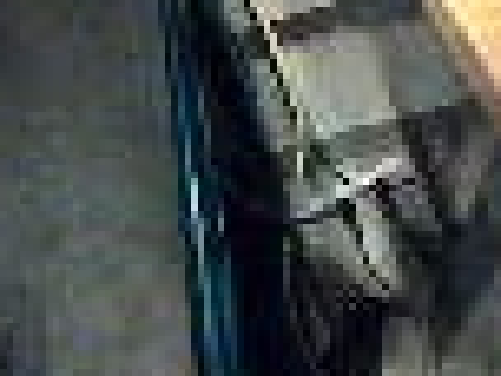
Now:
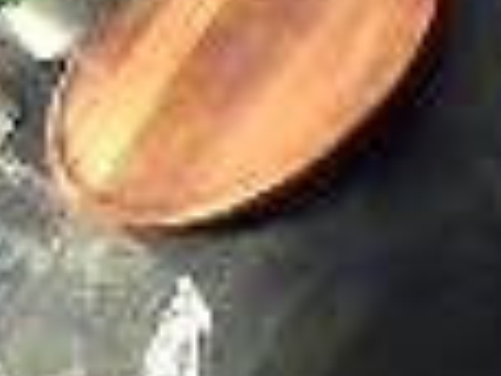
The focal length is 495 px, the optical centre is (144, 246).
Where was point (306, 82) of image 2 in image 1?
out of view
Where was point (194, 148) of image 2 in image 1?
out of view
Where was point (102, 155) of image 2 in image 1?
out of view
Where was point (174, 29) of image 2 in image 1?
out of view
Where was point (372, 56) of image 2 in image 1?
out of view
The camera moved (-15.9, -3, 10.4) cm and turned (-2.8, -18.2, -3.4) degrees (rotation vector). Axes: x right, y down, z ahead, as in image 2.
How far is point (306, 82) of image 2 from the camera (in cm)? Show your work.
Same point in image 1: out of view, so can't triangulate
Depth ≈ 21.6 cm
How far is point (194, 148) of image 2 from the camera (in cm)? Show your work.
Same point in image 1: out of view, so can't triangulate
Depth ≈ 24.4 cm
